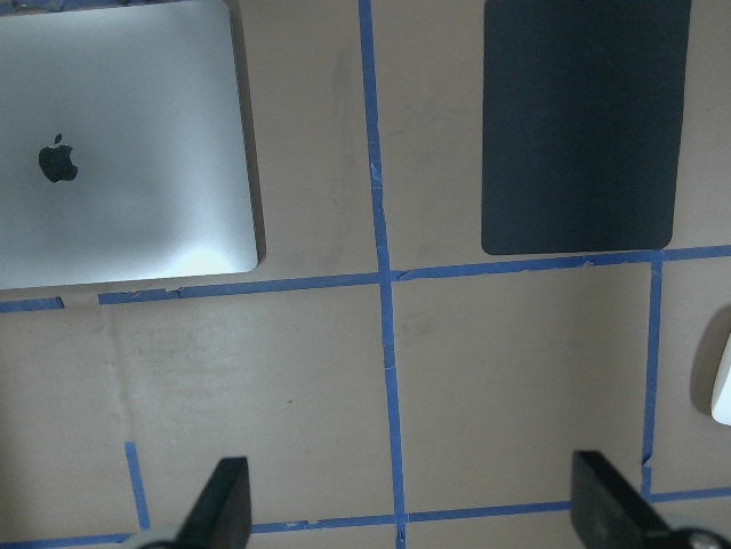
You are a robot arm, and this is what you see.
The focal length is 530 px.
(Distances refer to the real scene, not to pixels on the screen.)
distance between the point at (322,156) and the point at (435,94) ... 0.10m.
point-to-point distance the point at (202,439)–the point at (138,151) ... 0.26m.
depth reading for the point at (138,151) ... 0.43m.
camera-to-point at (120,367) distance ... 0.48m.
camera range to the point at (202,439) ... 0.49m.
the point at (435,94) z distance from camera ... 0.43m.
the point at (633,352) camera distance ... 0.48m.
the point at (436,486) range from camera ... 0.51m.
